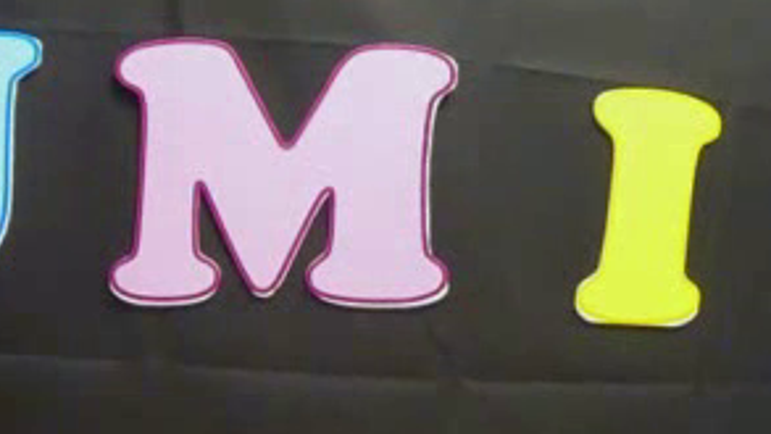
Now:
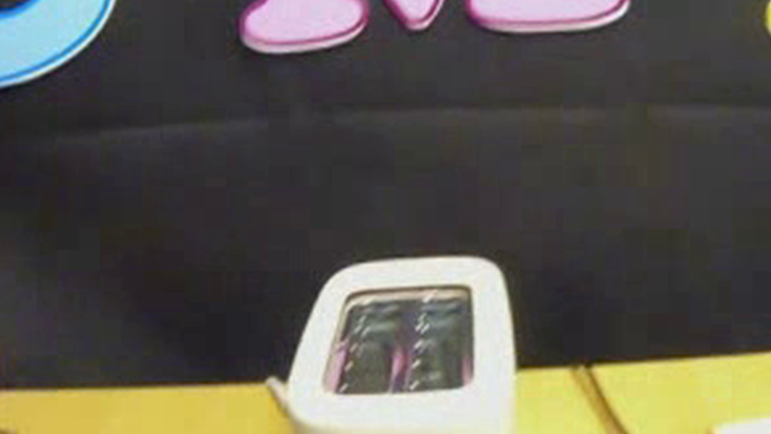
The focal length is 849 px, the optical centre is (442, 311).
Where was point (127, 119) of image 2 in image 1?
[2, 345]
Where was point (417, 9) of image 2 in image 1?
[262, 279]
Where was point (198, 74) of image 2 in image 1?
[69, 313]
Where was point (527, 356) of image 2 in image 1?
out of view
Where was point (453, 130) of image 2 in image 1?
[284, 389]
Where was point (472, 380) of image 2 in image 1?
out of view
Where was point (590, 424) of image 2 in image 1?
out of view
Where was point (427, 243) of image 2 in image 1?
out of view
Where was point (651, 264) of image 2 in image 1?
out of view
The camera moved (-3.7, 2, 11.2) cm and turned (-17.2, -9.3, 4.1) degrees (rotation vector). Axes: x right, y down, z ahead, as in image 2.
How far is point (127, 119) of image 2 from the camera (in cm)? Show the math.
Match in image 1: (2, 345)
Lens distortion: too large to triangulate
Depth by eye: about 76.2 cm
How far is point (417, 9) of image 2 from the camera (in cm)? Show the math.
Match in image 1: (262, 279)
Lens distortion: too large to triangulate
Depth by eye: about 73.6 cm
